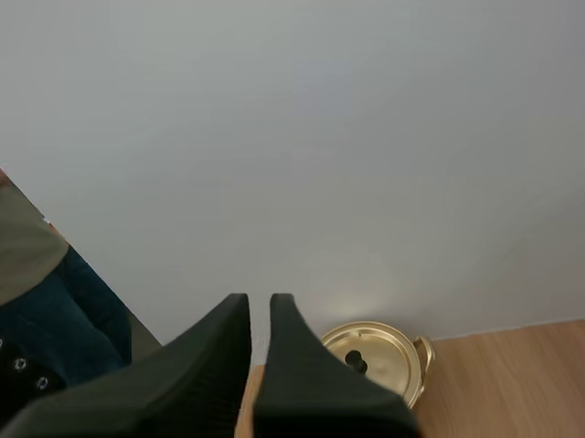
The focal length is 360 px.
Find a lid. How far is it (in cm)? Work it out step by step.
Pixel: (375, 349)
Opposite edges: (340, 326), (421, 380)
Size in pixels = √((421 - 340)² + (380 - 326)²) = 97 px
Real size ≈ 13.8 cm
Distance from the camera = focal length · real size / size in pixels = 360 · 13.8 / 97 = 51.2 cm
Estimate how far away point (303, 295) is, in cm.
55.3
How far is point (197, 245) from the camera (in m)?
0.49
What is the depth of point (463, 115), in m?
0.37
